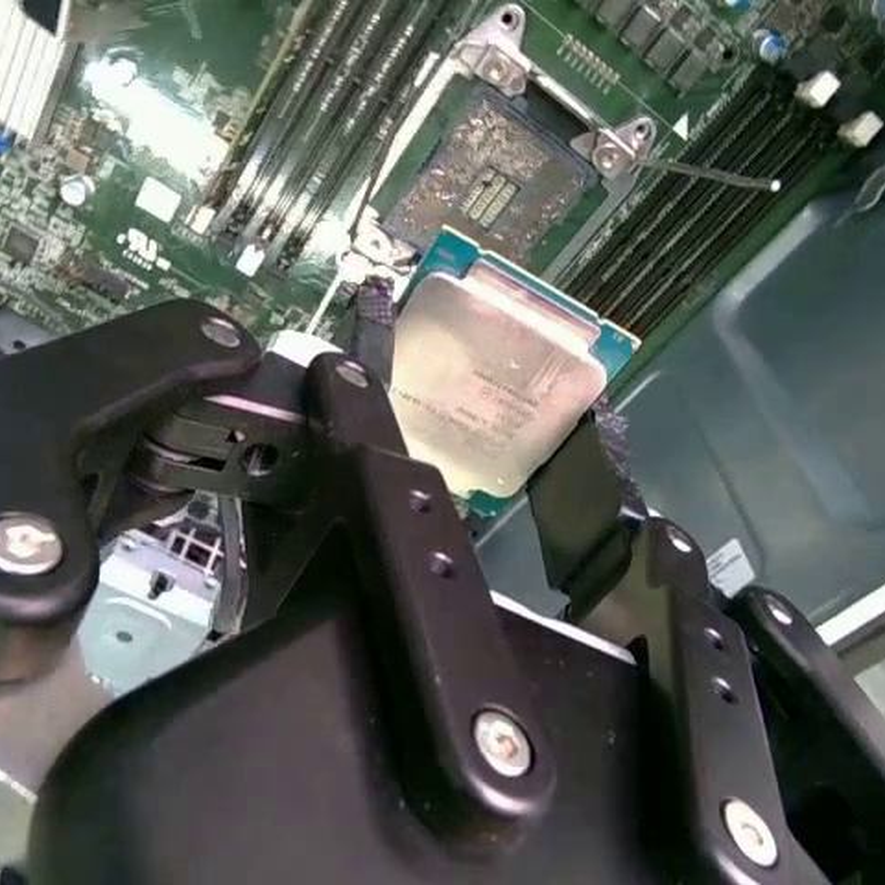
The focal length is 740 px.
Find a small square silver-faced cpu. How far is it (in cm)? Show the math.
Position in the image: (513, 354)
Opposite edges: (395, 325), (569, 433)
Apparent span = sqrt((569 - 395)^2 + (433 - 325)^2) = 205 px
Real span: about 4.2 cm
Depth = focal length * real span / apparent span = 740 * 4.2 / 205 = 15.2 cm
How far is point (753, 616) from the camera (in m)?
0.109
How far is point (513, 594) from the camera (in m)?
0.293
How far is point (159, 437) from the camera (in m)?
0.098
